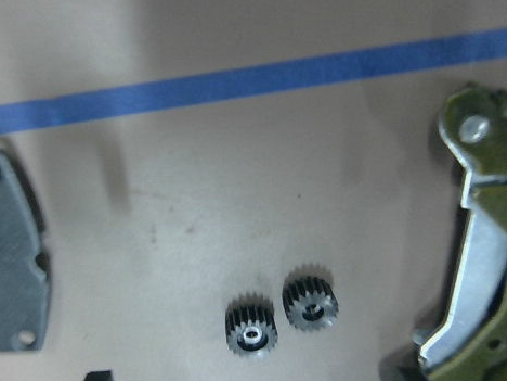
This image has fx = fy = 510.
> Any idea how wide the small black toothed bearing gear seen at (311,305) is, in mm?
Roughly 20 mm.
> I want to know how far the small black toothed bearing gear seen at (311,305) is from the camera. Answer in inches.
Roughly 8.2 in.
